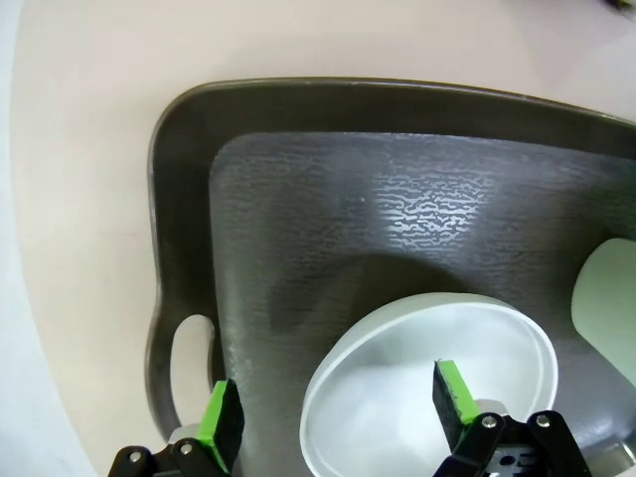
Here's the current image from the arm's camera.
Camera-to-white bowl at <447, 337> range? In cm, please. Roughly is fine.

16 centimeters.

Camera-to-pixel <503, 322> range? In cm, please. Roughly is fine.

15 centimeters.

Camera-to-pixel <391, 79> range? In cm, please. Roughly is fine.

14 centimeters.

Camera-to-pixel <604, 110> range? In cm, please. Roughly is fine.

16 centimeters.

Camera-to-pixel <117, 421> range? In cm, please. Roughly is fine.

18 centimeters.

